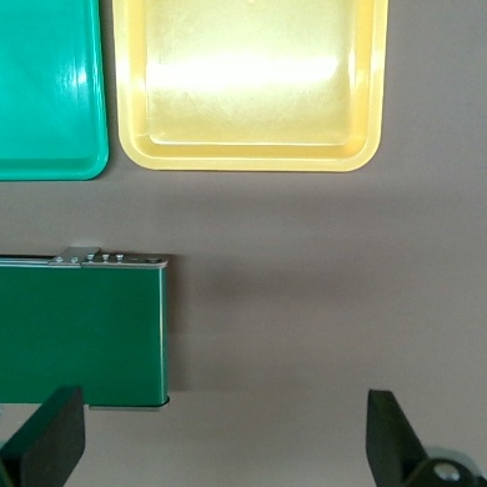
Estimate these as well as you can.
L/R offset to the yellow tray at (x=251, y=26) from the tips? In m, please. Reply in plain English. The left/right gap between the gripper fingers and the yellow tray at (x=251, y=26) measures 0.004 m to the right.
How far forward of the tool tip is the yellow tray at (x=251, y=26), along the tool axis? In m, please. Reply in plain English. In the pointing direction, the distance still to close between the jaws and the yellow tray at (x=251, y=26) is 0.357 m.
For the gripper to line up with the yellow tray at (x=251, y=26), what vertical move in the tool frame is needed? In m, please. Reply in plain English. The up/down offset of the yellow tray at (x=251, y=26) from the tool axis, in the tool frame, is 0.223 m up.
